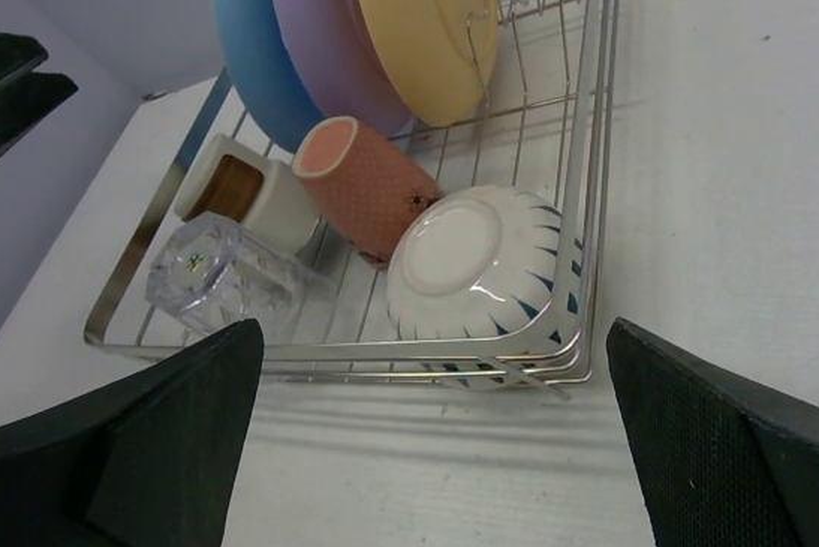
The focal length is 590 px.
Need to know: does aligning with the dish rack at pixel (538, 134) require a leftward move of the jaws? nope
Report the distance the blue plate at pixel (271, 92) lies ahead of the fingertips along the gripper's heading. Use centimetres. 23.4 centimetres
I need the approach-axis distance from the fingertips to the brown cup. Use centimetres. 14.9 centimetres
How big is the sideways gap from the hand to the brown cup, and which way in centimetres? left: 3.5 centimetres
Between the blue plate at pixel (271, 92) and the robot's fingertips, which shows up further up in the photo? the blue plate at pixel (271, 92)
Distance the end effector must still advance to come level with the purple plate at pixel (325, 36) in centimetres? 23.3 centimetres
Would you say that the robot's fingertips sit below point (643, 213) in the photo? yep
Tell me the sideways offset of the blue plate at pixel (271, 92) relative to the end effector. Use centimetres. left: 10.4 centimetres
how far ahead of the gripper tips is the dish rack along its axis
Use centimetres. 24.5 centimetres
